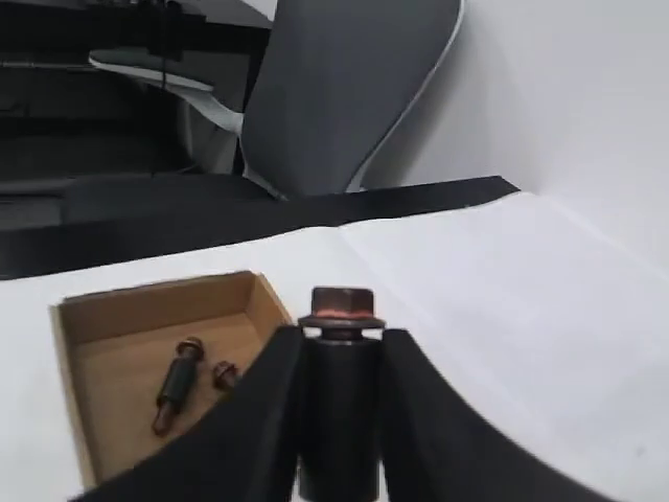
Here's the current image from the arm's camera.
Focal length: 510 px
Query: Which is closest to the camera between the surface at (63, 322) and the surface at (248, 82)?
Result: the surface at (63, 322)
Query: Could you figure out which of the cardboard box at pixel (72, 313) and the surface at (406, 103) is farther away?
Result: the surface at (406, 103)
Query: Estimate how far from the lens the surface at (2, 277) is.
Result: 431 millimetres
Query: camera to the surface at (595, 142) distance pls
Result: 725 millimetres
